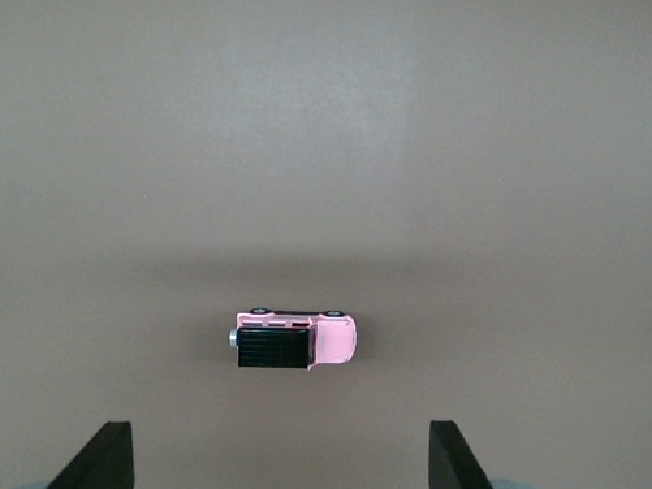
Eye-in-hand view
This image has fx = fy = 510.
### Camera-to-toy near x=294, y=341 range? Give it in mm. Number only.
499

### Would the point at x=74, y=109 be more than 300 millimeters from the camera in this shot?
yes

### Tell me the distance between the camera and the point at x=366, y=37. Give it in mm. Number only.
507

